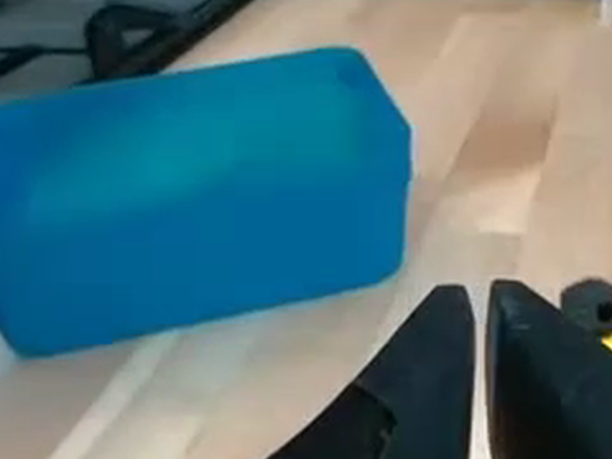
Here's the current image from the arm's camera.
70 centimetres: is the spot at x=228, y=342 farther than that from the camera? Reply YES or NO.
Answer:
NO.
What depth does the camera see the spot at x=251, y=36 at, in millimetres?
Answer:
Approximately 645 millimetres.
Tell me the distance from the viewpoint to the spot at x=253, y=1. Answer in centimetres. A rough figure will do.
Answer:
Approximately 73 centimetres.
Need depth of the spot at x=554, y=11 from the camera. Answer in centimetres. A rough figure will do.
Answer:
Approximately 62 centimetres.
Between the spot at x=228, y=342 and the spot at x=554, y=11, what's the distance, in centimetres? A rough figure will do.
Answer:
Approximately 42 centimetres.
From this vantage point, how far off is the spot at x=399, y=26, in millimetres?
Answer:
Approximately 630 millimetres.
